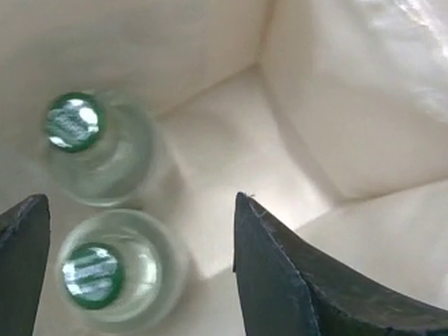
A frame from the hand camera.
Prompt: Return the name of the smaller real object: the green cap located at (91, 268) or the green-capped bottle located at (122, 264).
Response: the green cap

Prompt: Given the canvas bag located at (329, 49), is the bottle cap located at (76, 115) left or right of it in the image?
Response: left

Prompt: In this image, would the canvas bag located at (329, 49) be right or left of the green-capped bottle?
Response: right

Prompt: Using the wrist camera's axes, express the position of the bottle cap located at (76, 115) relative to the green cap located at (91, 268) as left/right, up/down and forward/back distances.
Response: left by 8 mm, up by 63 mm, forward by 13 mm

